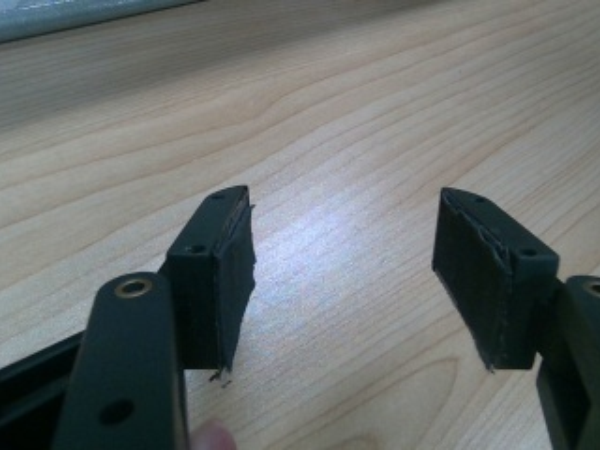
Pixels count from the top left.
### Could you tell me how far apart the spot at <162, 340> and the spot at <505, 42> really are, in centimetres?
26.7 cm.

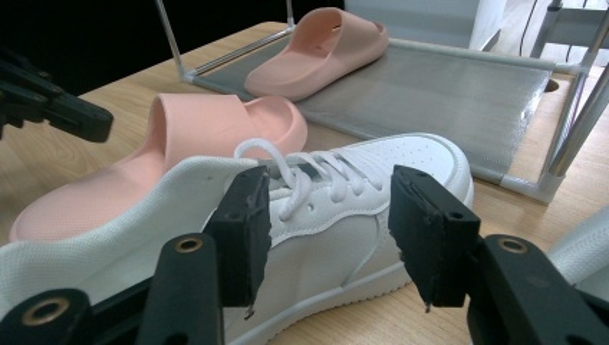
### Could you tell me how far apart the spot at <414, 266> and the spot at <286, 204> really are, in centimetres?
6.4 cm.

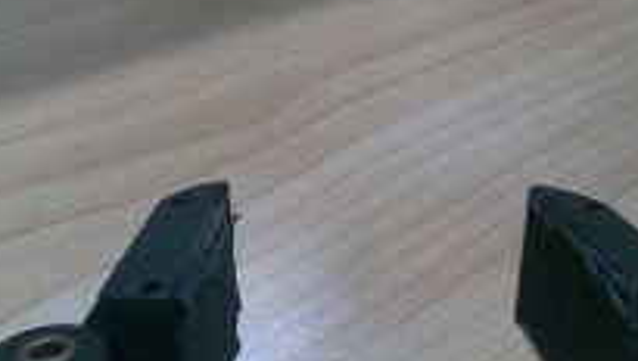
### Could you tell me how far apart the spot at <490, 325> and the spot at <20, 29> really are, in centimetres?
14.5 cm.

